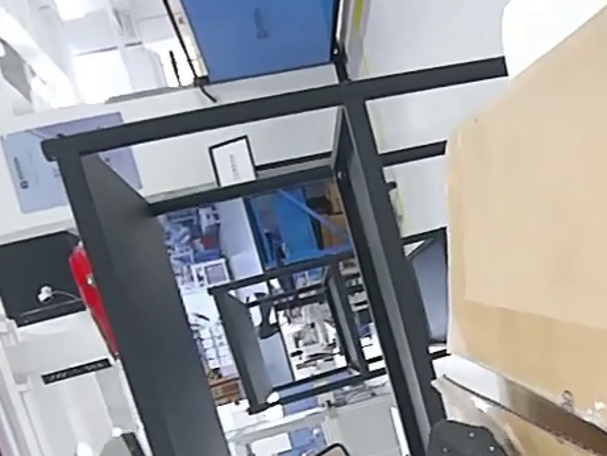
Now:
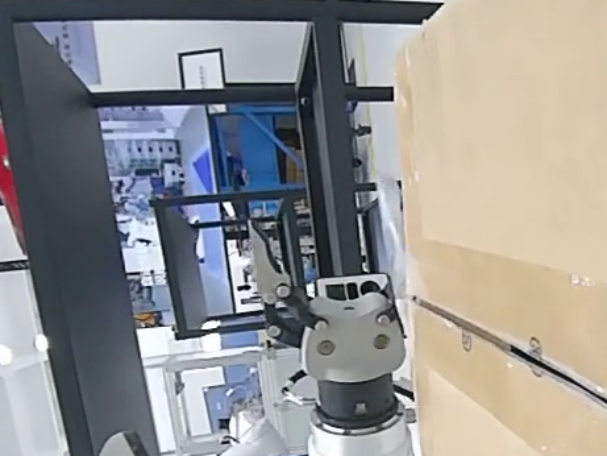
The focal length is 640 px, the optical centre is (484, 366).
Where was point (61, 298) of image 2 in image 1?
[153, 394]
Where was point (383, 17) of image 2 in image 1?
[405, 88]
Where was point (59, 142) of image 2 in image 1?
[132, 253]
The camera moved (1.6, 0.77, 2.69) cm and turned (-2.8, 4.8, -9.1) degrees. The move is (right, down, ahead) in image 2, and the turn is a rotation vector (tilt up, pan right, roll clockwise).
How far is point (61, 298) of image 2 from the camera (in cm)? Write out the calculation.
Same point in image 1: (153, 394)
Lens distortion: too large to triangulate
Estimated depth ≈ 69.9 cm
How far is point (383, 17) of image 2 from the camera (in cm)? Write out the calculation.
Same point in image 1: (405, 88)
Lens distortion: too large to triangulate
Estimated depth ≈ 73.5 cm
